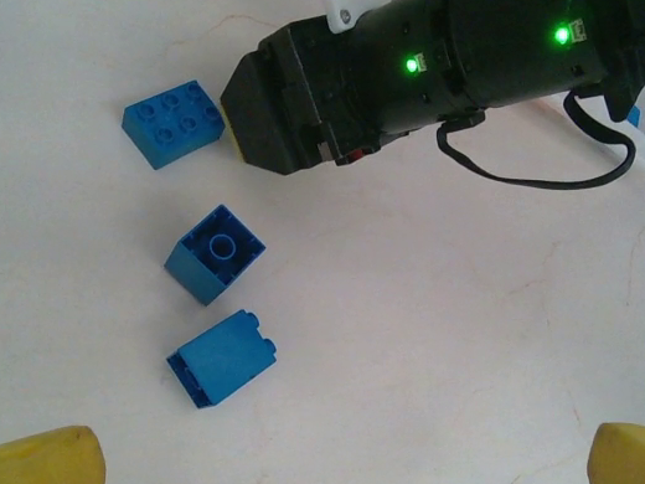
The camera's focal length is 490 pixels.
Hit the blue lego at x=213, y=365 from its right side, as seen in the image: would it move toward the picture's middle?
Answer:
no
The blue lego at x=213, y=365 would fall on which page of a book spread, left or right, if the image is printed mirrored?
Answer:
right
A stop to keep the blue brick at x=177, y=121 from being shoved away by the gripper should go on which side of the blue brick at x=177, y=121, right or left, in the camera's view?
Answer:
left
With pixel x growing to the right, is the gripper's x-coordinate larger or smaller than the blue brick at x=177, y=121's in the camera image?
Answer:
larger
